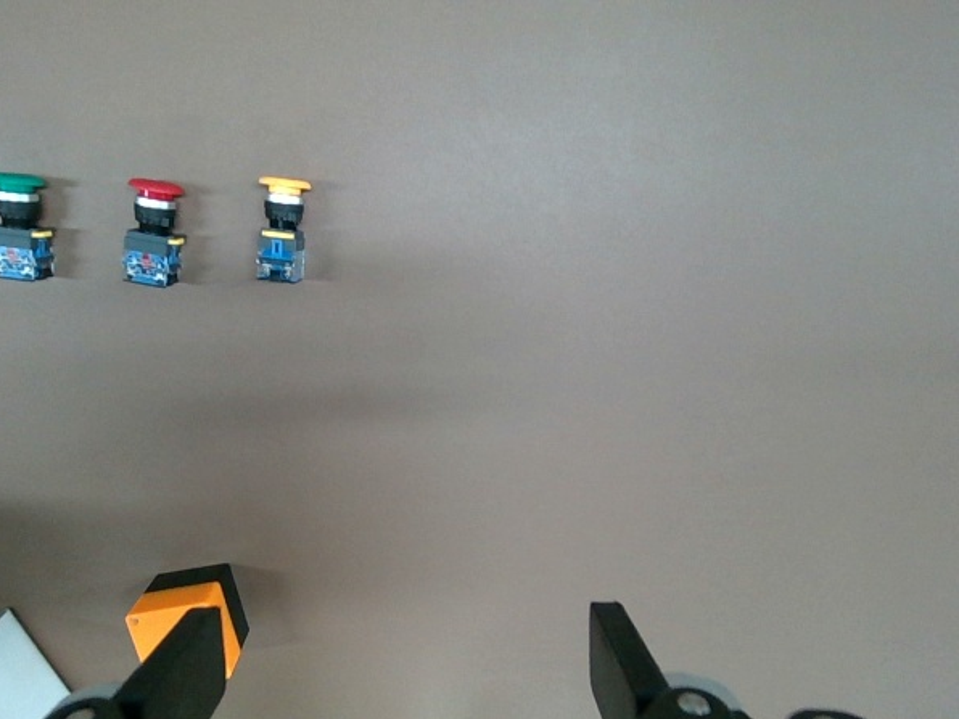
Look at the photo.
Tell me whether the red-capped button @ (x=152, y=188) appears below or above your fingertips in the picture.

above

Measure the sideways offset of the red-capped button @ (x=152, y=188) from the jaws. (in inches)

8.1 inches left

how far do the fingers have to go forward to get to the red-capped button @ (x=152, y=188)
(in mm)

316 millimetres

